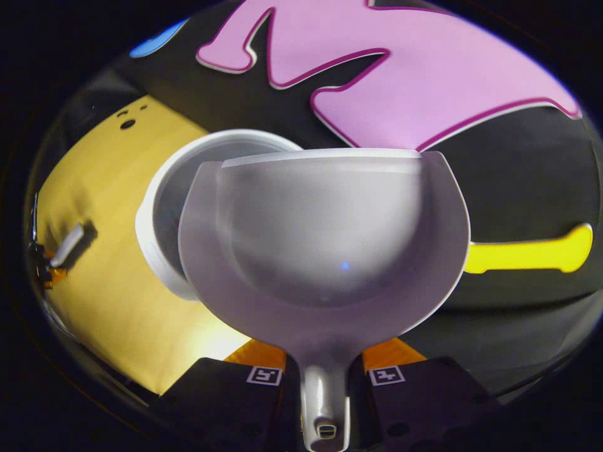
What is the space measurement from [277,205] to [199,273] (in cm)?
8.2

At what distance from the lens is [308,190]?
149 mm

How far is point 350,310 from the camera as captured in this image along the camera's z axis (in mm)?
129

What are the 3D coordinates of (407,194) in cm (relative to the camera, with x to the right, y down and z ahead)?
(8.2, -2.9, 13.8)

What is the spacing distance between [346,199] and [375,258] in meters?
0.055

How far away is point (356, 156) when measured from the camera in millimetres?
137

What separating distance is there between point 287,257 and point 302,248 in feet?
0.046

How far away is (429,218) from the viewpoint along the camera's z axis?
13.3cm

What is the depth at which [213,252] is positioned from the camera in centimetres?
14.7

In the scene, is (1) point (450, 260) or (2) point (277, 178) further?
(2) point (277, 178)

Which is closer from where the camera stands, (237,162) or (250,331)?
(250,331)

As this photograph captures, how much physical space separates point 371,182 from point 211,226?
132 mm

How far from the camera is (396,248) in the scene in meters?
0.139

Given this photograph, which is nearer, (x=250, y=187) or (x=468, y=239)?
(x=468, y=239)

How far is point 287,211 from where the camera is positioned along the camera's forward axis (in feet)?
0.501

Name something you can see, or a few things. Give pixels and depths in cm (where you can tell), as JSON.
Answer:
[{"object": "empty dustpan", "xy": [320, 238], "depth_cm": 14.9}, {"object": "white bin", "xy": [160, 213]}]

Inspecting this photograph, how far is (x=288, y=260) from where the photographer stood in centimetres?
15.1

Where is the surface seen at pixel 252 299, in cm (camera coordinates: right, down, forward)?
(-3.8, 6.1, 13.7)
